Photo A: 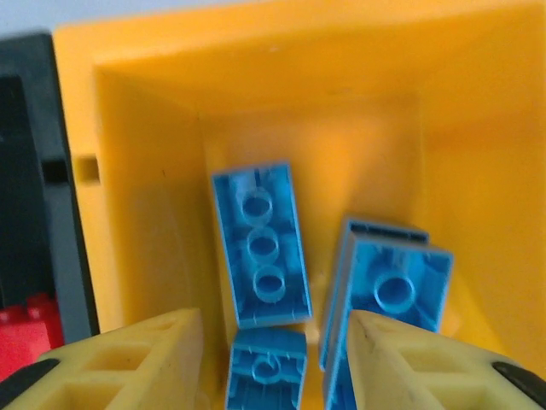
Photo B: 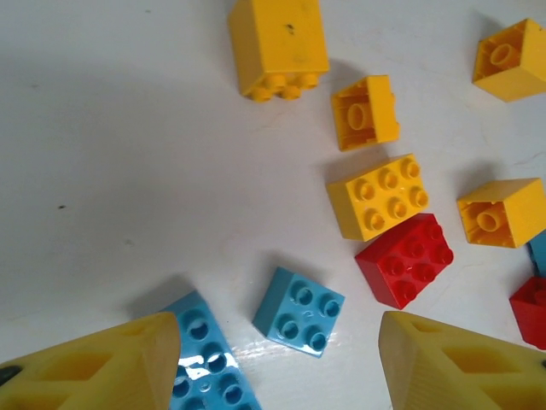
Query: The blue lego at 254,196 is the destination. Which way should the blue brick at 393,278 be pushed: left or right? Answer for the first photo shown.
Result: left
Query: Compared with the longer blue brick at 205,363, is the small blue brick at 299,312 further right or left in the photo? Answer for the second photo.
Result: right
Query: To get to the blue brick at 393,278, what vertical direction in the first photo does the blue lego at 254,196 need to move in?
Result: down
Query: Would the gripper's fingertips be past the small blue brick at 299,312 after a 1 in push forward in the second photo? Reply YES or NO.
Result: NO
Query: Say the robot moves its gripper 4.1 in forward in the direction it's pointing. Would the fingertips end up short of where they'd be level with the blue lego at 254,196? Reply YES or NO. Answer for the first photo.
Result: NO
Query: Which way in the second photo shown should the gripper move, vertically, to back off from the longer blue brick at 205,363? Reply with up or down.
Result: up
